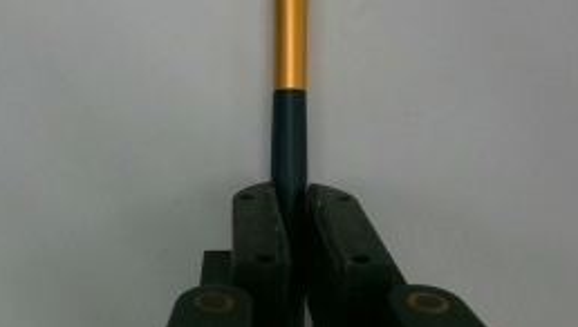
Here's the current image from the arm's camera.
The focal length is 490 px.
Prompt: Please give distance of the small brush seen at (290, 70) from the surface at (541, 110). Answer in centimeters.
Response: 5.8

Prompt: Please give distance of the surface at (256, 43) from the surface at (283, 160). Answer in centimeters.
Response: 3.2

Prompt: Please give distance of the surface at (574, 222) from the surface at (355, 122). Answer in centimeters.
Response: 5.4

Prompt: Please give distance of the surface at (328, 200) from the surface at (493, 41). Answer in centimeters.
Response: 6.0

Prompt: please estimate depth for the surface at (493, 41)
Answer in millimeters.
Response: 117

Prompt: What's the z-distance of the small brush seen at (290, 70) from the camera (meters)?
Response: 0.103

